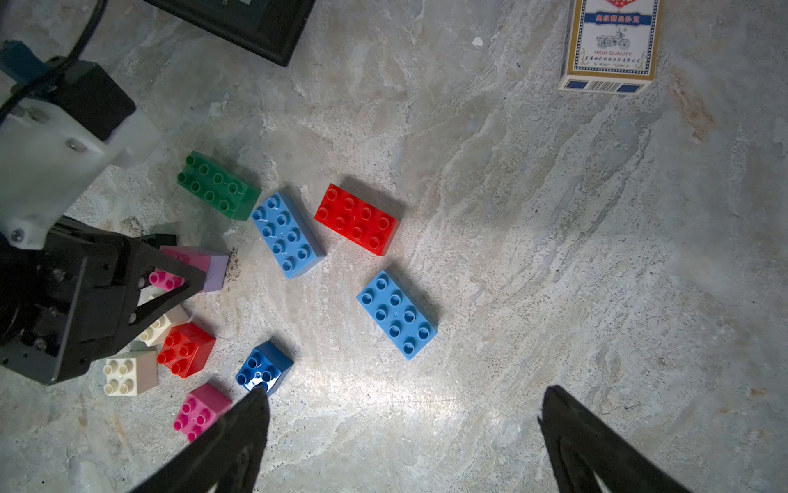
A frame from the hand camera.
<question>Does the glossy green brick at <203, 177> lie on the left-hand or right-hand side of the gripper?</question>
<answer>left</answer>
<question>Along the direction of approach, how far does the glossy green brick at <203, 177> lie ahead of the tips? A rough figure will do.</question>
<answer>~0.18 metres</answer>
